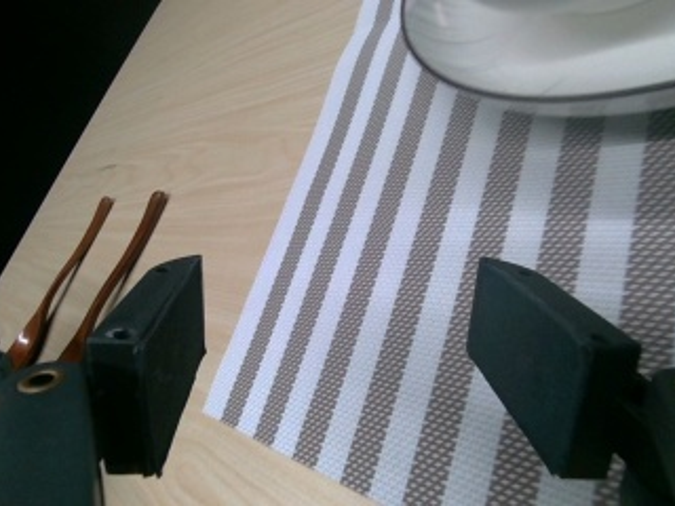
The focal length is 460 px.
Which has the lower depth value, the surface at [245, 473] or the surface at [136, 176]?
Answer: surface at [245, 473]
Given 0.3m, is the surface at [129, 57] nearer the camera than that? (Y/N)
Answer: N
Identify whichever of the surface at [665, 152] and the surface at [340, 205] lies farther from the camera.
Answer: surface at [340, 205]
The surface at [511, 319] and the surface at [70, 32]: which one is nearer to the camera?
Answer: surface at [511, 319]
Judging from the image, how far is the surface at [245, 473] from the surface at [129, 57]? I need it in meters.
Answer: 0.64
